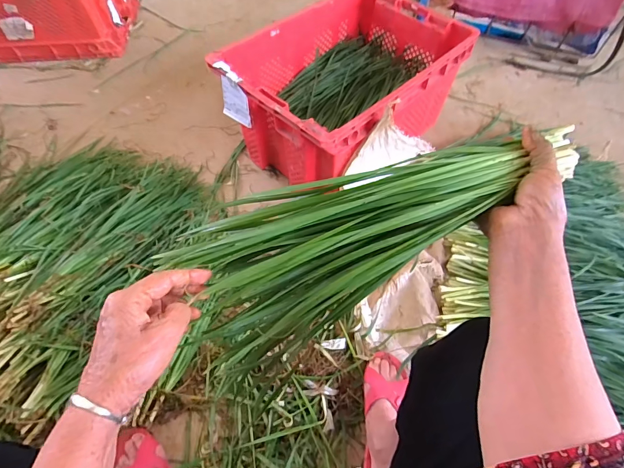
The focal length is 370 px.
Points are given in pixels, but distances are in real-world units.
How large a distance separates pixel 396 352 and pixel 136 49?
1532mm

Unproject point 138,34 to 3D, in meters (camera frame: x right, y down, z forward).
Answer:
(-0.739, -0.848, 1.574)

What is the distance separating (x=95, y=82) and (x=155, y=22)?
44.3 cm

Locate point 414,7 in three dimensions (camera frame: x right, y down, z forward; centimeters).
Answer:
(31.0, -68.5, 110.5)

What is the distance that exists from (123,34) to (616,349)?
6.192 ft

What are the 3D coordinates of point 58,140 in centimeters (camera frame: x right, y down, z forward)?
(-81.9, -30.2, 120.2)

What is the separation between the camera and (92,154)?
3.700 ft

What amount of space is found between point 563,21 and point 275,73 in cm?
125.3

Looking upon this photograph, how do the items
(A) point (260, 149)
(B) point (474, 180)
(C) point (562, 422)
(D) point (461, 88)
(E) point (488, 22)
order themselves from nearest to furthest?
(C) point (562, 422) < (B) point (474, 180) < (A) point (260, 149) < (D) point (461, 88) < (E) point (488, 22)

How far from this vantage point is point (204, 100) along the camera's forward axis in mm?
1312

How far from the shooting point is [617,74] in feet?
4.906

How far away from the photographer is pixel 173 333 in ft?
1.033

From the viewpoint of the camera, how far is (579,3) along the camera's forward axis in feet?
4.651

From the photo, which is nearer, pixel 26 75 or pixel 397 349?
pixel 397 349

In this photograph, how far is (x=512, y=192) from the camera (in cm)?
36.6

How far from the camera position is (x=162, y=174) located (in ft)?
3.426

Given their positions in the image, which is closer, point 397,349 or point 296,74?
point 397,349

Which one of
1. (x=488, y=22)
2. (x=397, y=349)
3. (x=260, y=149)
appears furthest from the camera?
(x=488, y=22)

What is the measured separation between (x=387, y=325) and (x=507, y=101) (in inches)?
40.03

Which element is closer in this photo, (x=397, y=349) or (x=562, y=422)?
(x=562, y=422)

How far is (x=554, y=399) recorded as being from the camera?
0.939ft

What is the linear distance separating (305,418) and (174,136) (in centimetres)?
94.4

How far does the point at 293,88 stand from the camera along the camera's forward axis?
3.722 ft
